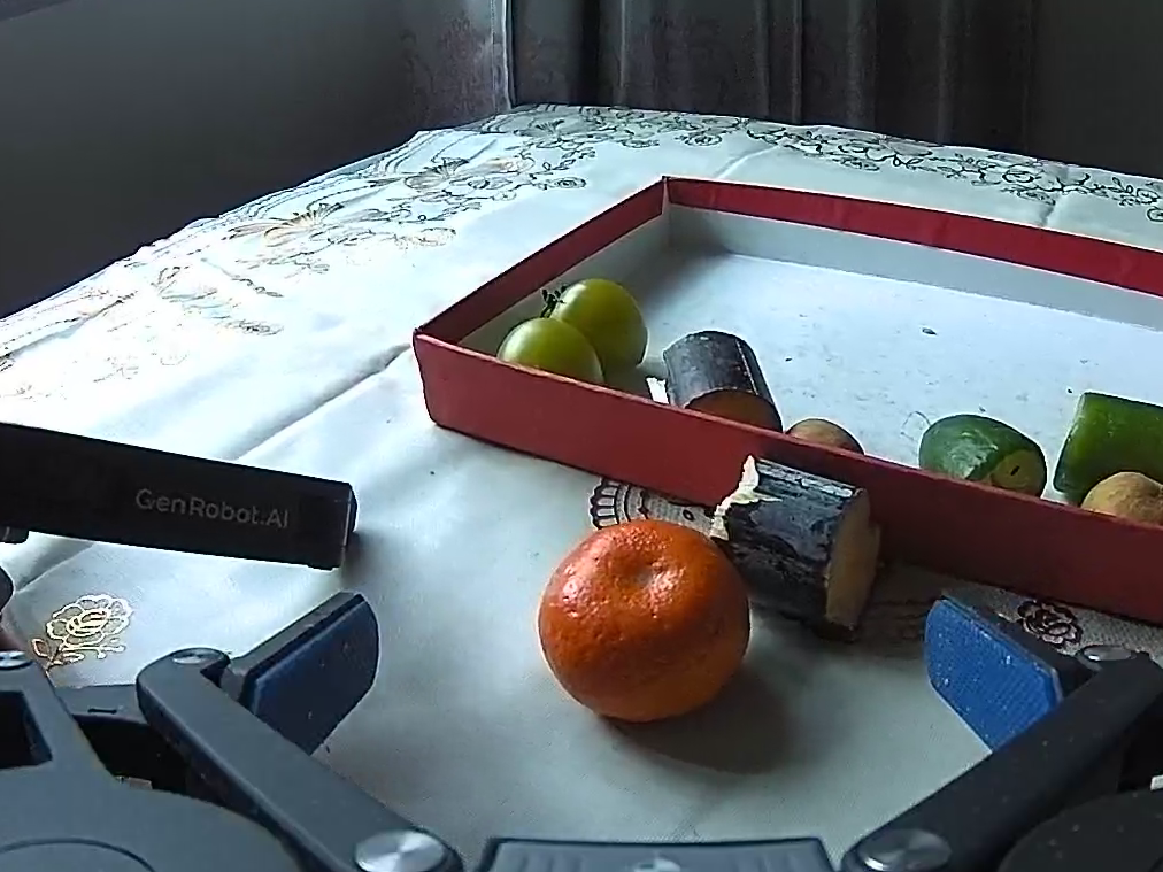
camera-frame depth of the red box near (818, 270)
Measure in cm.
38.7 cm
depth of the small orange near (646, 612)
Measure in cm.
16.9 cm
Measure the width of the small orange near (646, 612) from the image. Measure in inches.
1.8 in
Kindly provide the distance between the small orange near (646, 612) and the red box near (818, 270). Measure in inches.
9.9 in
